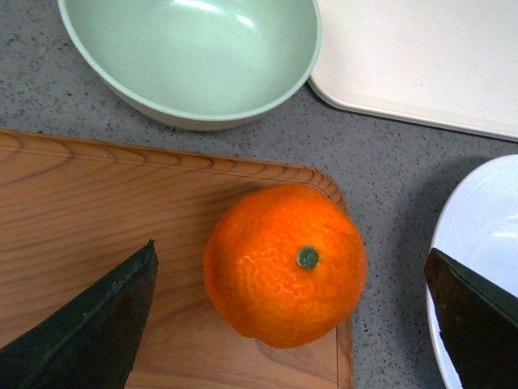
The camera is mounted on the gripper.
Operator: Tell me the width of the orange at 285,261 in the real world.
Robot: The width across the orange at 285,261 works out to 2.6 inches.
